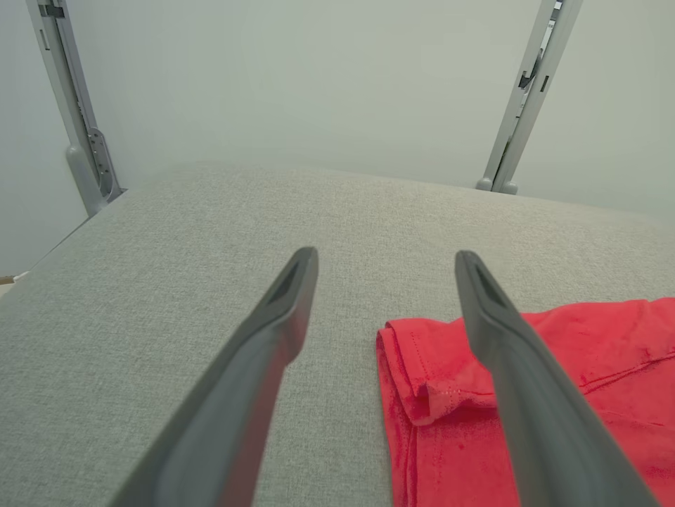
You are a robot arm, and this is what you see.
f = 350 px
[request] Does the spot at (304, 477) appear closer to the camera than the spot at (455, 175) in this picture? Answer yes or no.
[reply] Yes.
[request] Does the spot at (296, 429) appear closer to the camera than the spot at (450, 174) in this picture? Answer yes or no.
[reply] Yes.
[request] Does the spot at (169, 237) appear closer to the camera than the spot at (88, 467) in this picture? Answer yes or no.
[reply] No.
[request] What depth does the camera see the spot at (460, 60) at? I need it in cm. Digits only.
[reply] 70.1
